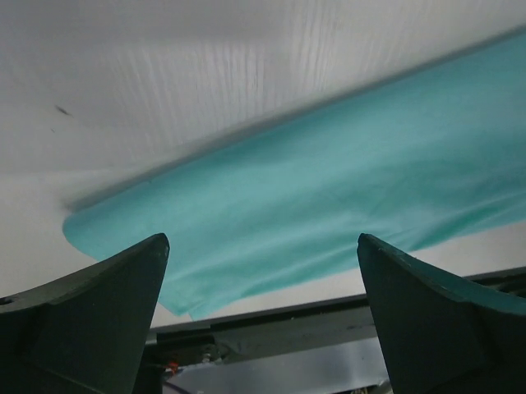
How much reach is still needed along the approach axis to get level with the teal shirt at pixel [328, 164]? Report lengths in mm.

66

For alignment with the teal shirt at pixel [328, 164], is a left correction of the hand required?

nope

